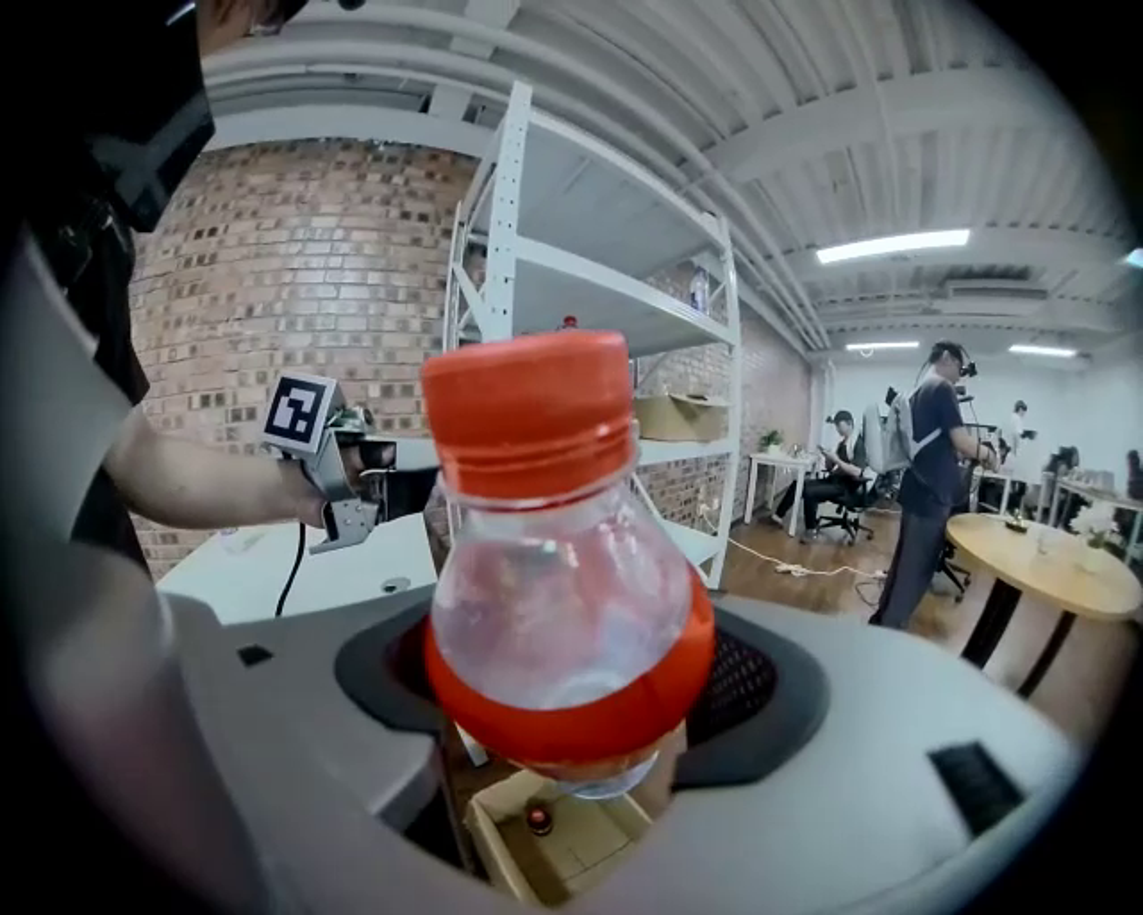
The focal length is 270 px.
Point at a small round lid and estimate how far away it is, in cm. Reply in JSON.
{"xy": [529, 417], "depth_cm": 6.1}
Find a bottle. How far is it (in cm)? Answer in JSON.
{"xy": [568, 644], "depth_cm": 6.3}
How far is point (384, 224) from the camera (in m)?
0.744
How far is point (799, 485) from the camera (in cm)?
217.5
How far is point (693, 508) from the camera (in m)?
2.017
